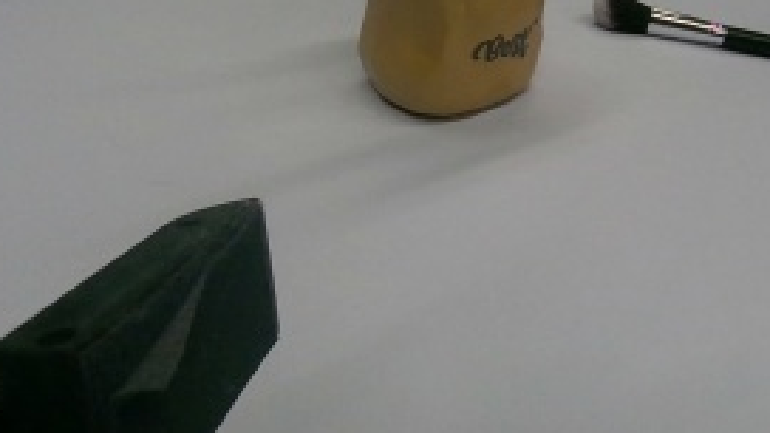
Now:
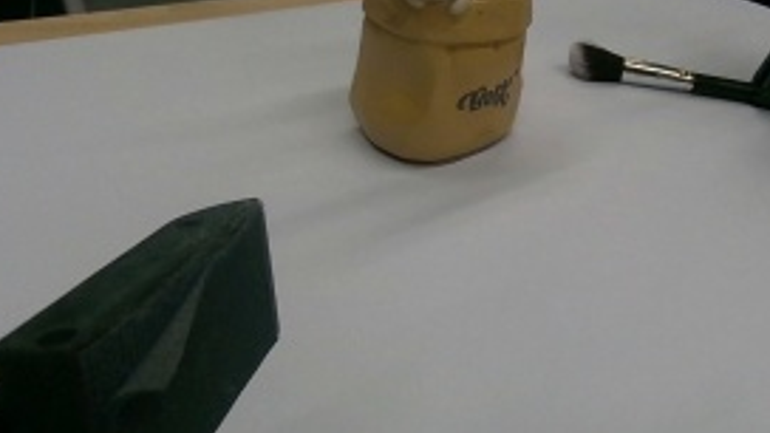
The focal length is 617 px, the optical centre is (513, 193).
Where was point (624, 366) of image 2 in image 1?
[648, 337]
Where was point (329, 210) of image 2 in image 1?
[335, 166]
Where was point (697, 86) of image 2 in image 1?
[729, 40]
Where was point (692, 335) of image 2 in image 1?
[722, 305]
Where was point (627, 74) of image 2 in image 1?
[653, 26]
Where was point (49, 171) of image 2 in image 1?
[42, 121]
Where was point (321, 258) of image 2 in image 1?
[325, 217]
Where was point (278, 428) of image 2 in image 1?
[274, 397]
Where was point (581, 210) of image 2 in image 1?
[604, 170]
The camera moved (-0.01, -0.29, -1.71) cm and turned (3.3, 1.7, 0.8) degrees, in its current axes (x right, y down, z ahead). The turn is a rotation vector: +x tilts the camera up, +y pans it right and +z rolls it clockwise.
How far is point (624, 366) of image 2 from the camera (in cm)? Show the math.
In image 1: (648, 337)
Lens distortion: small
Without the rotation = (648, 337) rotated by (-3.3, -1.7, -0.8) degrees = (633, 372)
Shift in x = 633 - 624 = 9 px, too small to triangulate
Estimated depth ≈ 20.2 cm
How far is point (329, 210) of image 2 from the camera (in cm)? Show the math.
In image 1: (335, 166)
Lens distortion: small
Without the rotation = (335, 166) rotated by (-3.3, -1.7, -0.8) degrees = (315, 204)
Shift in x = 315 - 329 = -14 px
Pixels from centre = 315 - 513 = -198 px
Depth = (focal length × move right - pixels from centre × move ahead) / shift = (617 × (-0.01) - (-198) × (-1.71)) / (-14) = (-6.17 - 338.58) / (-14) = -344.75 / (-14) = 24.6 cm
